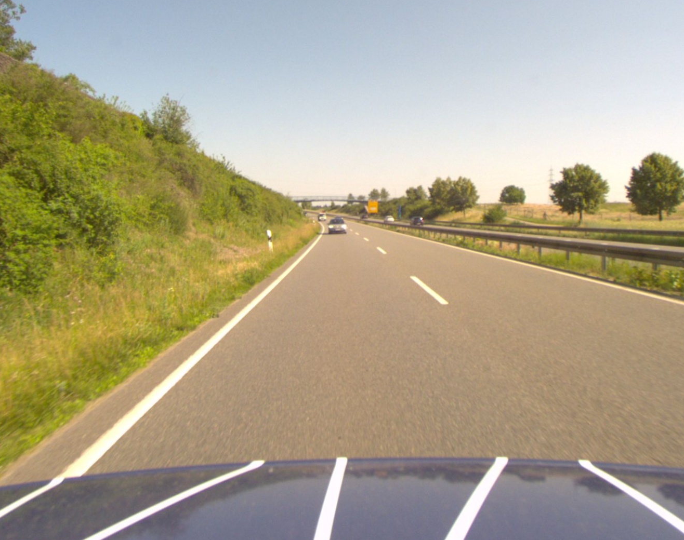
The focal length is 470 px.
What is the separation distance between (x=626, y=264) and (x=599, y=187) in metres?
50.1

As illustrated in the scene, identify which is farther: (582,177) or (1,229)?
(582,177)

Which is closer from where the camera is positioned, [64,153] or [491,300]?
[491,300]

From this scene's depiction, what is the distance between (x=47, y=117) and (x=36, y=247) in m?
5.61

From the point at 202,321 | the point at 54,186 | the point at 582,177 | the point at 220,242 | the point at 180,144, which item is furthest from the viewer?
the point at 582,177

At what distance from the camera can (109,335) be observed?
611cm

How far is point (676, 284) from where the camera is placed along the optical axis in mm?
9469

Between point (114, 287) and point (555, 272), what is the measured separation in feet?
38.4

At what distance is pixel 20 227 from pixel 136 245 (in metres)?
5.95

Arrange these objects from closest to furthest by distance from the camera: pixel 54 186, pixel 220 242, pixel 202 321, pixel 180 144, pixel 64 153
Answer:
pixel 202 321 < pixel 54 186 < pixel 64 153 < pixel 220 242 < pixel 180 144

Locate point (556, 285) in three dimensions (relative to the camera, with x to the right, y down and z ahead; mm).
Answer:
(4961, 324, 11019)

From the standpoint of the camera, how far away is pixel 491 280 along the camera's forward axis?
12.1 meters

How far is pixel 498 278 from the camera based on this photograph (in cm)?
1250

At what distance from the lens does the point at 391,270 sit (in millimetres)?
14986

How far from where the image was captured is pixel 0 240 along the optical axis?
8727 millimetres

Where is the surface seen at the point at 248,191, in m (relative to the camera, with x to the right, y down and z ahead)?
(-7.15, -6.13, 35.97)

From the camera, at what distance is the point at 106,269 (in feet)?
32.9

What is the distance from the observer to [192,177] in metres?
26.6

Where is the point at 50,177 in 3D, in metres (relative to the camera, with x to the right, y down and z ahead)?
(-6.35, -2.04, 10.18)

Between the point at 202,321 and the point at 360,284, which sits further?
the point at 360,284

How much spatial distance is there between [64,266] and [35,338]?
371 cm

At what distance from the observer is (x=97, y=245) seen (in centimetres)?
1132

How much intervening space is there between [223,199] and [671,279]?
21.1 meters
